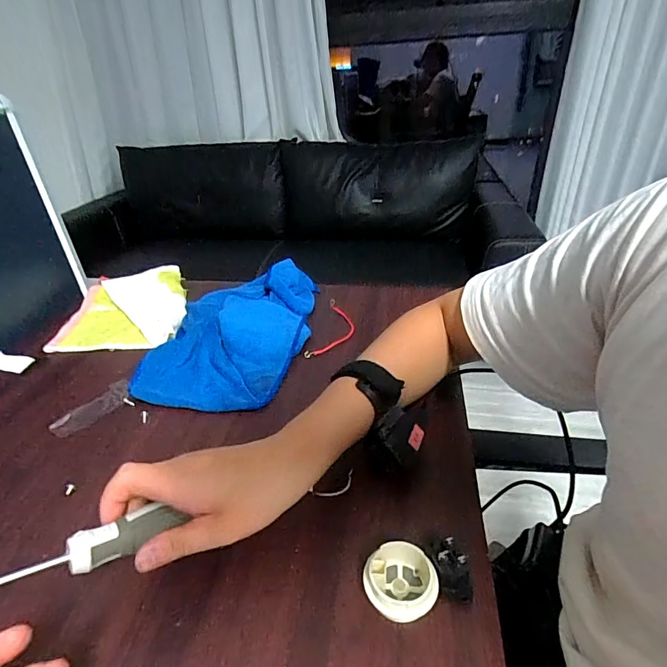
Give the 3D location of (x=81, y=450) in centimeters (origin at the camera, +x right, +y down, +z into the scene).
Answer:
(-24.5, 11.4, 40.8)

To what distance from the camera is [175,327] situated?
555mm

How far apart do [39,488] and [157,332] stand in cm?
24.3

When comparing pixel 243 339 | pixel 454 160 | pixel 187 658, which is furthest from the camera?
pixel 454 160

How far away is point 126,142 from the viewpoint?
201.8 cm

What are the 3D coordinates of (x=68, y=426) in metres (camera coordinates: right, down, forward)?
(-0.272, 0.095, 0.432)

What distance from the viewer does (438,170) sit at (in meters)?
1.828

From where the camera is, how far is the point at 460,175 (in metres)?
1.904

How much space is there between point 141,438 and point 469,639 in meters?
0.329

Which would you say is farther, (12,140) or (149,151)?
(149,151)

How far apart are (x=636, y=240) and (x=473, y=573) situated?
0.236 meters

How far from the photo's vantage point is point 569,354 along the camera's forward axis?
0.306 meters

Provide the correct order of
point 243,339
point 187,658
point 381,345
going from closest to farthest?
point 187,658 → point 381,345 → point 243,339

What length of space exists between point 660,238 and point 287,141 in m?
2.098

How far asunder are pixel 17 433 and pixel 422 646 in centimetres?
42.5

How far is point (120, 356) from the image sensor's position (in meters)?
0.550

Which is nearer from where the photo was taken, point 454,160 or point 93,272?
point 454,160

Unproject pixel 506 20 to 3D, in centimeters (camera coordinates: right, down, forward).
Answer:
(93.3, -168.3, 226.3)

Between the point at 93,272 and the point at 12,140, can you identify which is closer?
the point at 12,140

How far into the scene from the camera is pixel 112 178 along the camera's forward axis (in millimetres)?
2042

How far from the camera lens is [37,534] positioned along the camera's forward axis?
1.100ft

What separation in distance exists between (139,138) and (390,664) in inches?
90.37

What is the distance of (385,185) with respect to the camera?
203.0 centimetres
